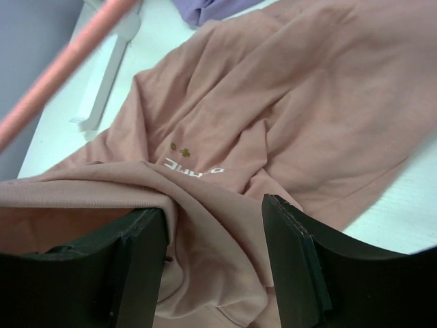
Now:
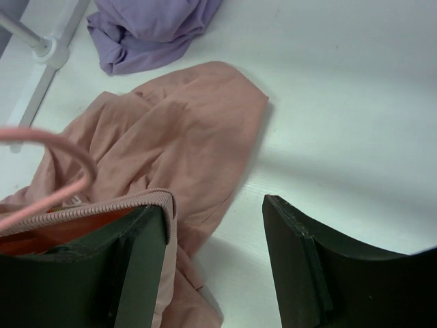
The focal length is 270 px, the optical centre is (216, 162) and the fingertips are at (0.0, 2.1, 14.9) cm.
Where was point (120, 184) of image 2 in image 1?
[231, 132]
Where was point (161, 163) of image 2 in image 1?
[290, 104]
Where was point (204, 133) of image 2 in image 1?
[378, 55]
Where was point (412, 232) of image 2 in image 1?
out of view
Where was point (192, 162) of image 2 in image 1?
[343, 103]
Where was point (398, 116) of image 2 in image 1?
out of view
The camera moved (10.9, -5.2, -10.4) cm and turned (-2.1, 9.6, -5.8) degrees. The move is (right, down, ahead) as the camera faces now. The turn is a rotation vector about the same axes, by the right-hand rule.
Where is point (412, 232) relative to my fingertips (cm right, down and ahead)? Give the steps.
Same point in image 1: out of view, so can't triangulate
Depth by eye ≈ 25.8 cm
Right of the camera ≈ 19.1 cm
Down from the camera ≈ 6.8 cm
Offset = (right, down, depth) - fingertips = (19.1, 6.8, 25.8) - (0.0, 2.1, 14.9) = (19.1, 4.7, 10.9) cm
If I closed now, would that point be between the fingertips? no
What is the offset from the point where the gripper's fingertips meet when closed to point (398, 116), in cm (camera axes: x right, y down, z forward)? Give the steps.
Same point in image 1: out of view, so can't triangulate
Depth by eye ≈ 28.9 cm
Right of the camera ≈ 19.8 cm
Down from the camera ≈ -5.0 cm
Offset = (right, down, depth) - fingertips = (19.8, -5.0, 28.9) - (0.0, 2.1, 14.9) = (19.8, -7.1, 14.0) cm
If I closed now, would that point be between the fingertips? no
